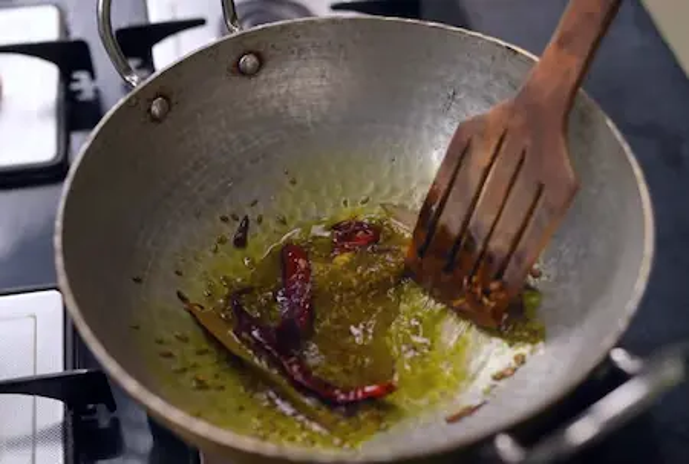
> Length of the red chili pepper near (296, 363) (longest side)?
73 millimeters
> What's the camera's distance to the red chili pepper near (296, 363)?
645 millimeters
